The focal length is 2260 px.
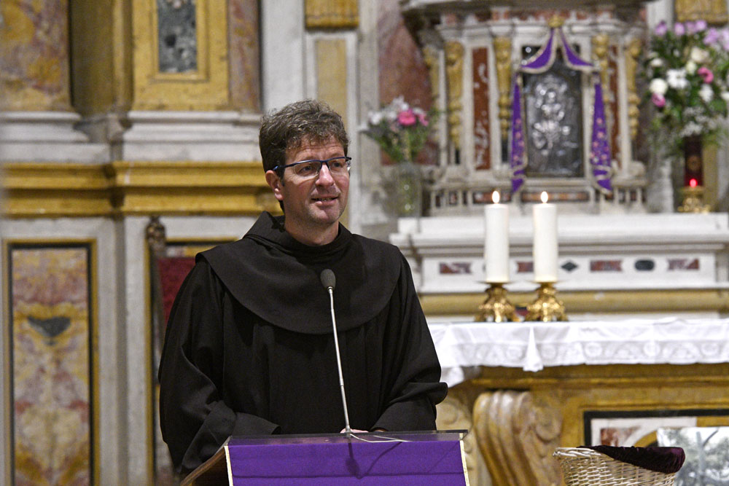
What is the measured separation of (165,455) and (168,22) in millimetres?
2552

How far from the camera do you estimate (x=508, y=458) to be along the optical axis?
7996mm

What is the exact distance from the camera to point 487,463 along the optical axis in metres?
8.19

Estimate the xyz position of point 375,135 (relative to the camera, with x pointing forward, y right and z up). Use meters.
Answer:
(14.25, 0.07, 0.68)

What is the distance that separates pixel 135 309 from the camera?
41.4 ft

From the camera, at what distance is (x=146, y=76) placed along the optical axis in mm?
13070

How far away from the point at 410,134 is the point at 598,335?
6.05 meters

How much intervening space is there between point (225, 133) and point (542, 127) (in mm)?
2514

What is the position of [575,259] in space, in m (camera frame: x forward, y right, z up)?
(13.77, 1.28, -0.10)

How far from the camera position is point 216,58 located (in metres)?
13.2

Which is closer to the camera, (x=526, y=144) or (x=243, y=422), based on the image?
(x=243, y=422)

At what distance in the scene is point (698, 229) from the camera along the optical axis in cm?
1372

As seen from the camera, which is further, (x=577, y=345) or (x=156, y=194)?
(x=156, y=194)

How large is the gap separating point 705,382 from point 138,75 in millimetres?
5692

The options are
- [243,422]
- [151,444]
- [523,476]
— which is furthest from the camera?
[151,444]

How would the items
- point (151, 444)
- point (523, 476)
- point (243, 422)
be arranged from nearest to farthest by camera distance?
point (243, 422)
point (523, 476)
point (151, 444)

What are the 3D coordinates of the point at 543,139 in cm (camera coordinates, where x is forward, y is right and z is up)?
(1467, 116, 67)

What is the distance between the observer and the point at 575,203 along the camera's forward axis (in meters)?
14.5

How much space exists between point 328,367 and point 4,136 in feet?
6.24

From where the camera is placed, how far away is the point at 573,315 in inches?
537

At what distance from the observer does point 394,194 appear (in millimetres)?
14914

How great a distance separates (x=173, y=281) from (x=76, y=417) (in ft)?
4.43
